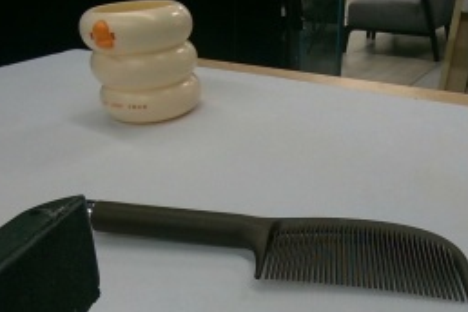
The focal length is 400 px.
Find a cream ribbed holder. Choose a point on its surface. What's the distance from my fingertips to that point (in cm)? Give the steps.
Where the fingertips would meet: at (293, 238), depth: about 11.2 cm
Cream ribbed holder: at (136, 31), depth: about 33.6 cm
Ahead = object depth - fingertip depth = 33.6 - 11.2 = 22.4 cm
Right of the fingertips: about -11.6 cm
Down from the fingertips: about -16.4 cm
Total distance = sqrt(ahead^2 + right^2 + down^2) = sqrt(22.4^2 + (-11.6)^2 + (-16.4)^2) = 30.1 cm
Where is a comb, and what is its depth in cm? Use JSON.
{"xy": [354, 253], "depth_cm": 20.6}
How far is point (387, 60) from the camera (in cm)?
320.5
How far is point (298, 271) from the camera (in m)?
0.199
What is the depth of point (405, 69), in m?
2.981
